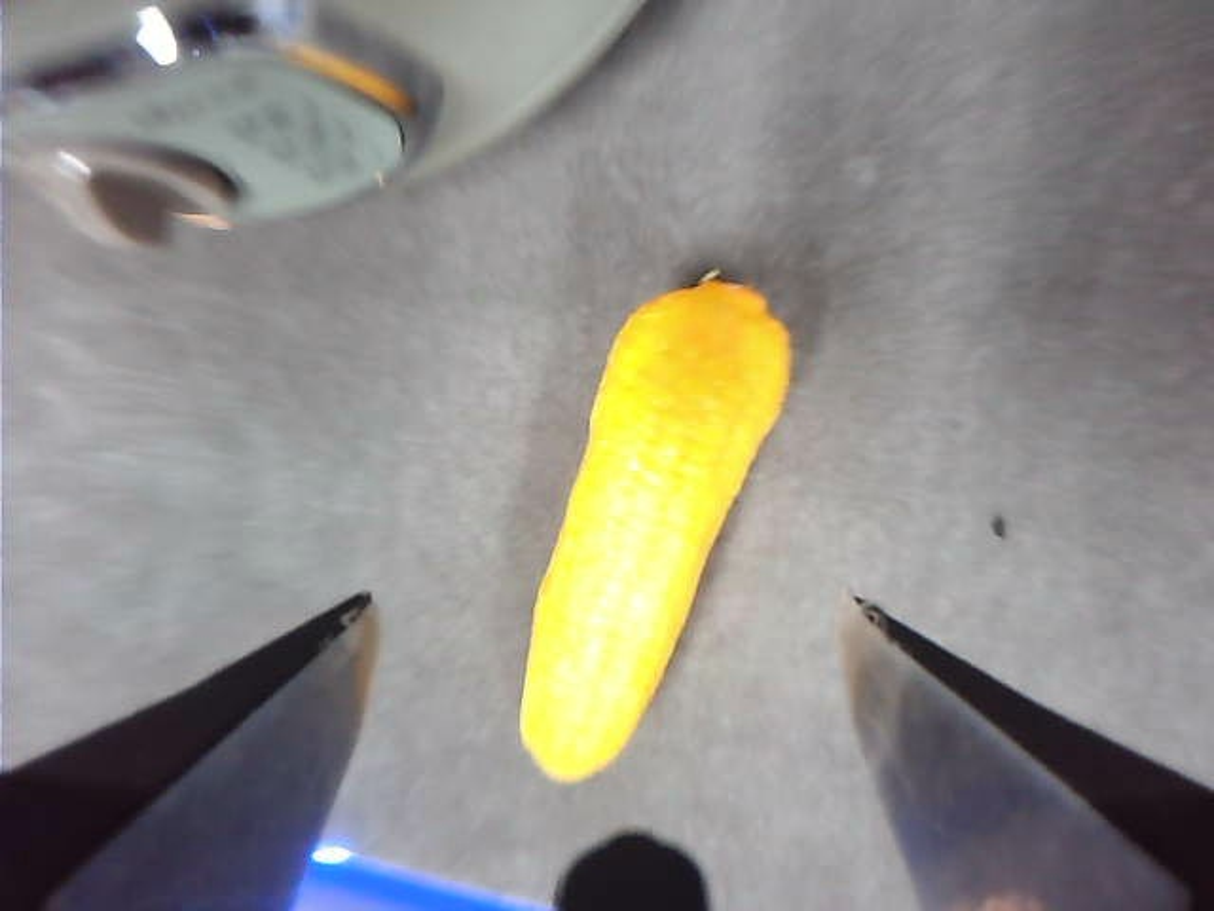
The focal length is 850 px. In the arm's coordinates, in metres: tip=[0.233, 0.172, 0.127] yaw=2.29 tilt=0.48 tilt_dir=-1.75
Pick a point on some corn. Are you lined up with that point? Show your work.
Corn: pixel (653, 511)
Spot straight below the gripper: (753, 561)
Error right in the image ~ -0.019 m
Error up in the image ~ 0.016 m
Image right, in the arm's axes = (cos(yaw), sin(yaw)) = (cos(2.29), sin(2.29)) = (-0.659, 0.752)
Image up, in the arm's axes = (-sin(yaw), cos(yaw)) = (-0.752, -0.659)
Move = error right * image right + error up * image up = -0.019 * (-0.659, 0.752) + 0.016 * (-0.752, -0.659) = (0.000, -0.025) m
Goal = tip + move = (0.233, 0.172) + (0.000, -0.025) = (0.233, 0.147) m
Distance to move = sqrt(0.000**2 + (-0.025)**2) = 0.025 m
Lined up (within 0.02 m)? 0.025 >= 0.02, so no
